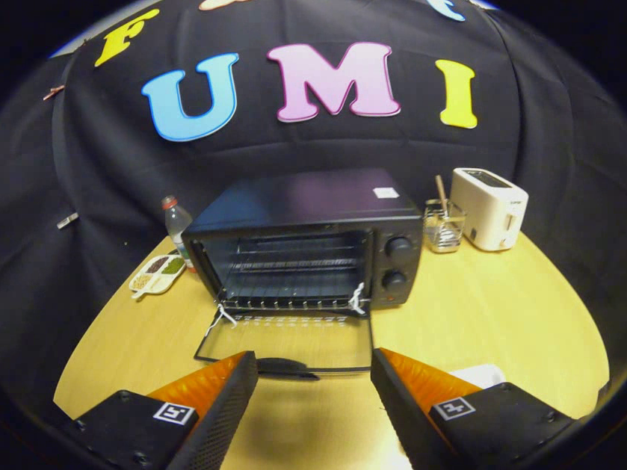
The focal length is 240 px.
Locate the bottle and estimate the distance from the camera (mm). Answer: <175, 225>, 426 mm
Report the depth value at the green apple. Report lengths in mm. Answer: not in this picture
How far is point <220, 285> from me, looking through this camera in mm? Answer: about 370 mm
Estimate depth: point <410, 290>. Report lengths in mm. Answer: about 344 mm
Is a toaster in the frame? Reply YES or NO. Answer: YES
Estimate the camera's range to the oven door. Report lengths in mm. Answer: about 348 mm
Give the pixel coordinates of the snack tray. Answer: <158, 273>
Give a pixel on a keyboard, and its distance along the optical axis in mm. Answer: not in this picture
